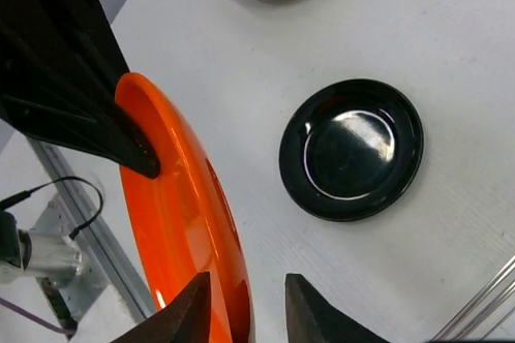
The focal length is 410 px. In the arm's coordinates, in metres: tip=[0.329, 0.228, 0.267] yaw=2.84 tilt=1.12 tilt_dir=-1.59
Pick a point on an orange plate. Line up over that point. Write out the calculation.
Orange plate: at (183, 228)
Spot straight below the gripper: (394, 294)
Offset right in the image ≈ -0.067 m
Offset up in the image ≈ 0.034 m
Image right, in the arm's axes = (cos(yaw), sin(yaw)) = (cos(2.84), sin(2.84)) = (-0.955, 0.297)
Image up, in the arm's axes = (-sin(yaw), cos(yaw)) = (-0.297, -0.955)
Move = offset right × image right + offset up × image up = -0.067 × (-0.955, 0.297) + 0.034 × (-0.297, -0.955) = (0.054, -0.052) m
New position = tip + move = (0.329, 0.228) + (0.054, -0.052) = (0.383, 0.176) m
Distance to move = √(0.054² + (-0.052)²) = 0.075 m
Lined up before the move (within 0.02 m)? 0.075 ≥ 0.02, so no
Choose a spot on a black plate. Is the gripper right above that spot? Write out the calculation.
Black plate: at (352, 148)
Spot straight below the gripper: (394, 294)
Offset right in the image ≈ -0.030 m
Offset up in the image ≈ 0.150 m
Image right, in the arm's axes = (cos(yaw), sin(yaw)) = (cos(2.84), sin(2.84)) = (-0.955, 0.297)
Image up, in the arm's axes = (-sin(yaw), cos(yaw)) = (-0.297, -0.955)
Move = offset right × image right + offset up × image up = -0.030 × (-0.955, 0.297) + 0.150 × (-0.297, -0.955) = (-0.016, -0.152) m
New position = tip + move = (0.329, 0.228) + (-0.016, -0.152) = (0.313, 0.076) m
Distance to move = √((-0.016)² + (-0.152)²) = 0.153 m
Lined up (within 0.02 m)? 0.153 ≥ 0.02, so no
